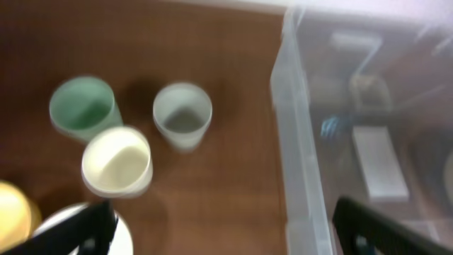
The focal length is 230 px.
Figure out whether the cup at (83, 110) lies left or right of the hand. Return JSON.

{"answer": "left"}

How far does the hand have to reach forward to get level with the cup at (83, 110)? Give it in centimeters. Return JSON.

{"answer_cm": 24.7}

